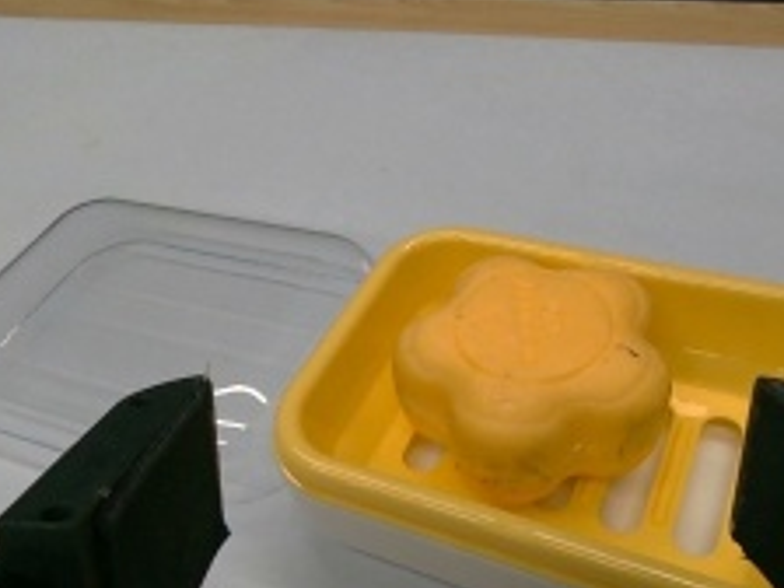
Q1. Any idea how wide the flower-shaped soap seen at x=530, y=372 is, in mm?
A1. 61 millimetres

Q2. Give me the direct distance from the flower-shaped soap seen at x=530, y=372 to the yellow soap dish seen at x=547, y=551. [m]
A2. 0.039 metres

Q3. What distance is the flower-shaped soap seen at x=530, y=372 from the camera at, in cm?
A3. 16.7 centimetres

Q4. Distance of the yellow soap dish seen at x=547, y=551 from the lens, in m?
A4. 0.151 metres

